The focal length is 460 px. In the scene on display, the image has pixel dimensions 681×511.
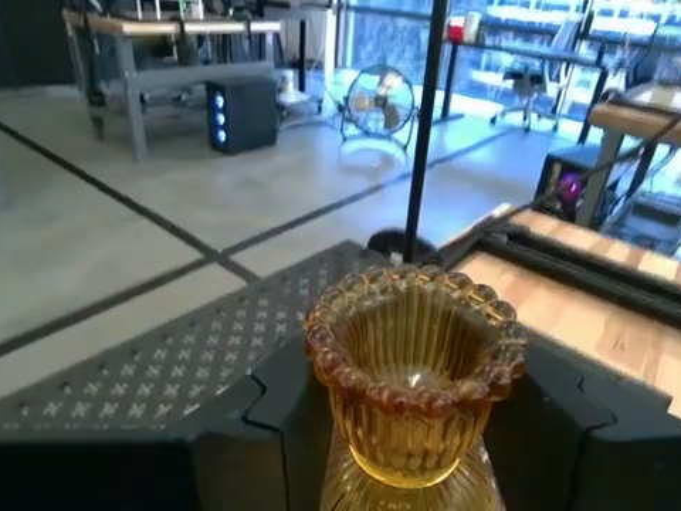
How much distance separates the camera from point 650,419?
0.059m

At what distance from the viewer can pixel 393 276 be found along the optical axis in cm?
9.5

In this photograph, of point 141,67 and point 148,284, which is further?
point 141,67

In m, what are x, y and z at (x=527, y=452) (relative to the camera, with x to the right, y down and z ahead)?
(0.030, 0.032, 0.072)

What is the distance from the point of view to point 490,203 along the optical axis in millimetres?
3082

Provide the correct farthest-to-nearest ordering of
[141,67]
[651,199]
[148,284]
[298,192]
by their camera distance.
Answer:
[141,67] → [298,192] → [651,199] → [148,284]

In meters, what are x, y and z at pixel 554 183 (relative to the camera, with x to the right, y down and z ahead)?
(1.146, -0.384, 2.408)

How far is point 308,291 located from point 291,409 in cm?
23.4

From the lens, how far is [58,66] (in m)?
4.876

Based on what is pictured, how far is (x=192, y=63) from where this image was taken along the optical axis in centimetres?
359.9

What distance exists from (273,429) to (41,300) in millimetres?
2294

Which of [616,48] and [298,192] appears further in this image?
[616,48]

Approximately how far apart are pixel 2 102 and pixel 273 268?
13.347 feet

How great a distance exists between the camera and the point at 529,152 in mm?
4208

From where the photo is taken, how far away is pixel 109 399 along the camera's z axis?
0.700 feet

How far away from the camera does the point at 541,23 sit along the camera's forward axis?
4.360 metres

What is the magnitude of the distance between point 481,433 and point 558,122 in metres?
5.228
